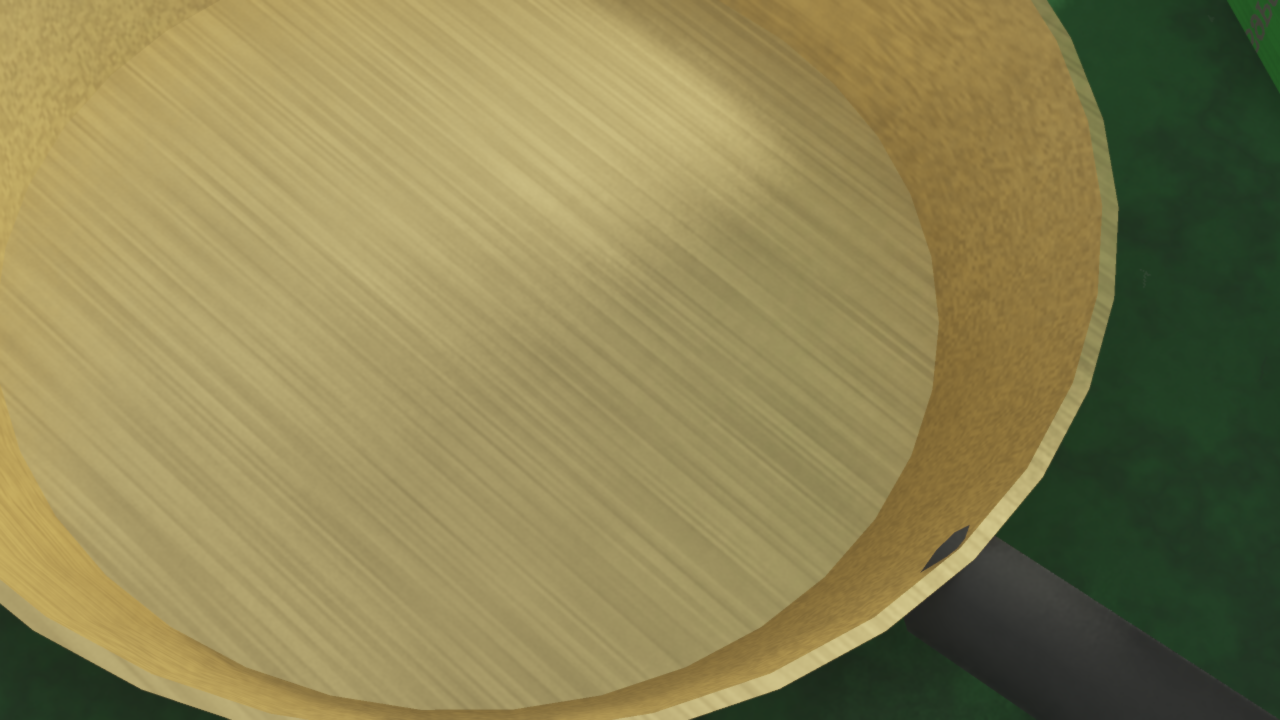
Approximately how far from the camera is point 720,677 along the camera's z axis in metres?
0.404

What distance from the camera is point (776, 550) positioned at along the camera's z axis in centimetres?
44.9

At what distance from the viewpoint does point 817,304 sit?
18.93 inches

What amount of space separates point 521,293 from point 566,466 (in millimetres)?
41

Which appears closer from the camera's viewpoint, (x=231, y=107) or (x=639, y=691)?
(x=639, y=691)

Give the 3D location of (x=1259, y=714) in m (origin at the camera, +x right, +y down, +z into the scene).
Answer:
(0.098, 0.056, 0.381)

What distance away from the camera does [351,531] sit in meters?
0.446

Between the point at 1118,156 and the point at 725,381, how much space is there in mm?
106

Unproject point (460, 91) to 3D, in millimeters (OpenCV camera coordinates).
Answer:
(-38, -56, 507)

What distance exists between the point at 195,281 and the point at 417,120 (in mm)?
60

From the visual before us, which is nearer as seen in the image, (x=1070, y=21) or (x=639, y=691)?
(x=639, y=691)

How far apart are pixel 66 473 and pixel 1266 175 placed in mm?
255

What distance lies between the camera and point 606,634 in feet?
1.434

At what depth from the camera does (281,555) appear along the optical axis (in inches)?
17.43

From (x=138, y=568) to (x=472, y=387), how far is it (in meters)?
0.072

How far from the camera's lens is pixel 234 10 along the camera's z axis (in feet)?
1.693

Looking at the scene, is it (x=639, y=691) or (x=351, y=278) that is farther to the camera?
(x=351, y=278)

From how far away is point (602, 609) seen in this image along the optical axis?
440mm

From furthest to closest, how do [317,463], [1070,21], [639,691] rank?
1. [1070,21]
2. [317,463]
3. [639,691]

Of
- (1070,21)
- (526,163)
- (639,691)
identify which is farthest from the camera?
(1070,21)

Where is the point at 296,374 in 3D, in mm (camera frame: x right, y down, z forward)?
(-66, 3, 465)

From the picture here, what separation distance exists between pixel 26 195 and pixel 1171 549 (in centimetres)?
23.7

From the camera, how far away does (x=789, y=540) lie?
0.450 metres
